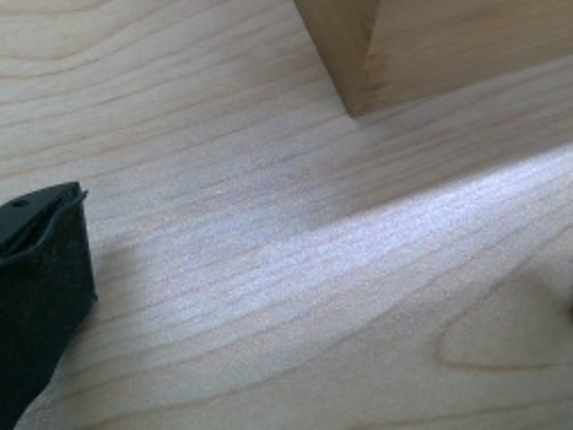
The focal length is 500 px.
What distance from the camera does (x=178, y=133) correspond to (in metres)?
0.111

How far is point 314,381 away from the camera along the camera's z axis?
9.2 centimetres

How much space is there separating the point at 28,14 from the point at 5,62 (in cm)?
1.6

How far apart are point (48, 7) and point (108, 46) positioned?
21 millimetres

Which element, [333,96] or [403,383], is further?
[333,96]

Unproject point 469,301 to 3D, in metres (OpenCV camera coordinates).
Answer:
(0.036, 0.017, 0.098)

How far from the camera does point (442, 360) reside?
3.70 inches

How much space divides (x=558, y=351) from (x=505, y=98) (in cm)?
5.8

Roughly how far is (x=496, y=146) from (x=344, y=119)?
35 millimetres

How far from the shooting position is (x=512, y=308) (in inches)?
3.86

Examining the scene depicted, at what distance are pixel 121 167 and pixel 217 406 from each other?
0.176 feet

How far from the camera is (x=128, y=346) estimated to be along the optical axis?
93 mm

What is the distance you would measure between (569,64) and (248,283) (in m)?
0.096

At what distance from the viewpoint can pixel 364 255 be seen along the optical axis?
0.333 feet

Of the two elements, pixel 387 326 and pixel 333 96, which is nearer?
pixel 387 326

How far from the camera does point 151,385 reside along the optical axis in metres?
0.091

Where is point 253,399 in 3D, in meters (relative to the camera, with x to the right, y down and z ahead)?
(-0.006, 0.033, 0.091)

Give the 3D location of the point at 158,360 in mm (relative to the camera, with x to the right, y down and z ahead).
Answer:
(-24, 27, 93)

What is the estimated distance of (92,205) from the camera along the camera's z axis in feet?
0.341

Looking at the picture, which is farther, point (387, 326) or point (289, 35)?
point (289, 35)

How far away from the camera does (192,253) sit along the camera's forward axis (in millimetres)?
101
